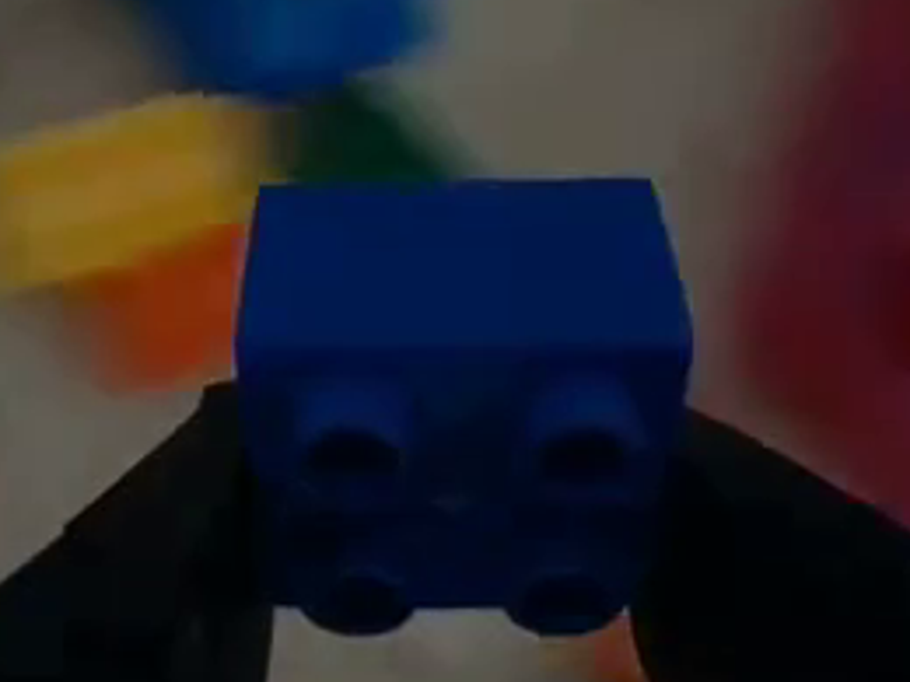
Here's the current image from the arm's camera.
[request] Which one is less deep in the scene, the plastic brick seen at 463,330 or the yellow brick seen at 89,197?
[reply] The closer one is the plastic brick.
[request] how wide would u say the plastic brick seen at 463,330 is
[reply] Approximately 32 mm.
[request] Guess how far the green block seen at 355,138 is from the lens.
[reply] It's roughly 303 mm from the lens.
